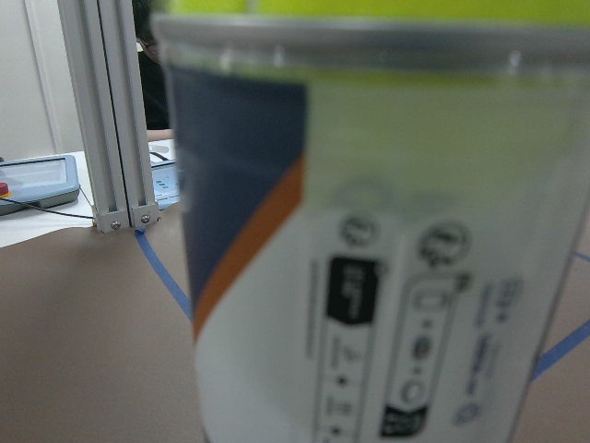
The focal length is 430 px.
Input: From the camera's point of view, how much farther is the spot at (75, 173) than the spot at (353, 162)?
Output: 74.0cm.
Input: Estimate the distance between the camera and the spot at (318, 124).
Output: 11.8cm.
Input: I want to know how far the spot at (101, 19) is from the camera.
Output: 40.0cm.
Input: From where this photo was taken, how far away is the spot at (536, 252)?
Output: 15.7cm.
Input: Tell me how far into the scene the spot at (347, 173) sits, measured from the camera.
Output: 11.8cm.
Input: How far back from the lens is the spot at (450, 342)?
Output: 13.7cm.
Input: what is distance between the spot at (450, 342) and the spot at (318, 124)
Output: 8.1cm.
